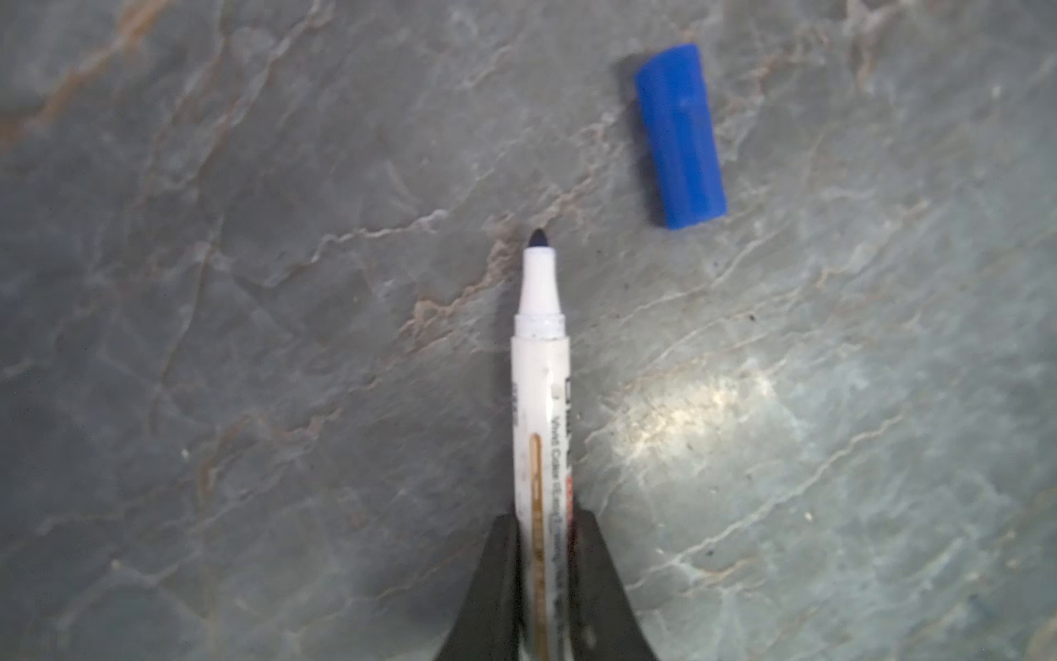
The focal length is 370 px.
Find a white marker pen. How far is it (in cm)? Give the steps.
Position in the image: (541, 342)
Endpoints: (513, 445), (569, 444)
Apparent size = sqrt((569 - 513)^2 + (445 - 444)^2) = 56 px
Physical size: about 1.3 cm
Depth = focal length * physical size / apparent size = 370 * 1.3 / 56 = 8.6 cm
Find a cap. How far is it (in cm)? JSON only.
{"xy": [669, 79], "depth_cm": 7.9}
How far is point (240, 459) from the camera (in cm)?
9.5
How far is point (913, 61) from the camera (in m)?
0.09
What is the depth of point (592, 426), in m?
0.10
